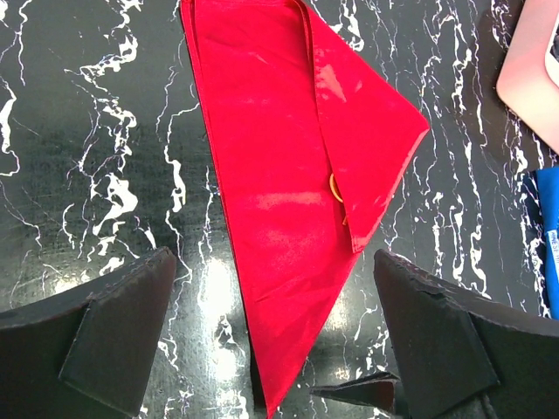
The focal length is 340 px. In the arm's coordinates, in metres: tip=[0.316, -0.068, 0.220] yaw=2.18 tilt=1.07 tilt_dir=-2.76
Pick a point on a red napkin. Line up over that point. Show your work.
Red napkin: pixel (298, 111)
Where the gripper would land: (196, 262)
Offset right in the picture ≈ 0.108 m
Offset up in the picture ≈ 0.179 m
Picture right, in the arm's axes = (cos(yaw), sin(yaw)) = (cos(2.18), sin(2.18)) = (-0.572, 0.820)
Picture up, in the arm's axes = (-sin(yaw), cos(yaw)) = (-0.820, -0.572)
Move = offset right * picture right + offset up * picture up = 0.108 * (-0.572, 0.820) + 0.179 * (-0.820, -0.572) = (-0.209, -0.014) m
Goal = tip + move = (0.316, -0.068) + (-0.209, -0.014) = (0.107, -0.082) m
Length of the move = sqrt((-0.209)^2 + (-0.014)^2) = 0.209 m
Lined up before the move (within 0.02 m)? 0.209 >= 0.02, so no
